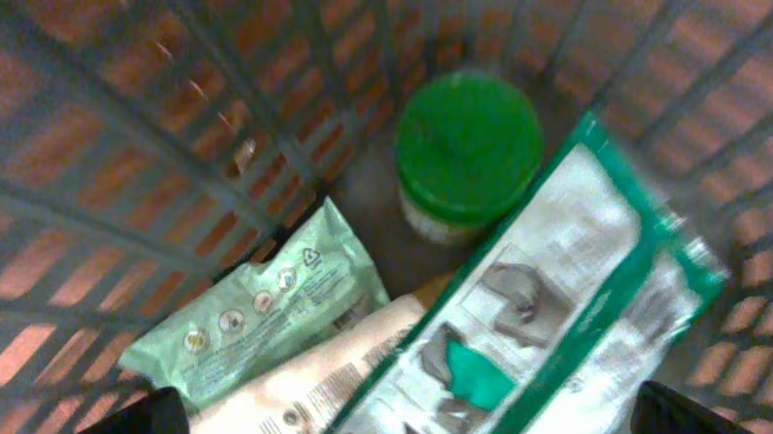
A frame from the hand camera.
Trimming the image upward from its lower edge, which of the packet at x=280, y=305 or the green-lidded jar is the last to be trimmed off?
1) the packet 2) the green-lidded jar
2
Seen from the reverse side of a transparent slide of this photo, which side of the packet at x=280, y=305 is the green-lidded jar on: left or right?
1) left 2) right
1
If someone meant to list the green-lidded jar and the packet at x=280, y=305 from left to right but mistakenly went right to left, which would they name first, the packet at x=280, y=305 or the green-lidded jar?
1) the green-lidded jar 2) the packet
1
Suppose the photo is turned upside down. Does the packet at x=280, y=305 end up nearer the top than the green-lidded jar?
1) no 2) yes
2
